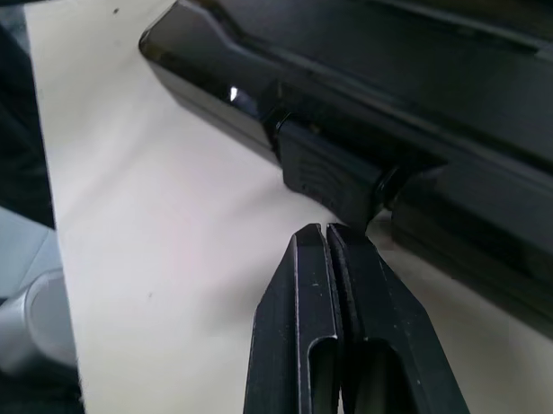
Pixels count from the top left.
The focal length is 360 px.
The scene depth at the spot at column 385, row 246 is 10.6 centimeters.
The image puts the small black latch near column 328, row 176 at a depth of 9.2 centimeters.
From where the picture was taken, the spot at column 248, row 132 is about 11.0 centimeters away.
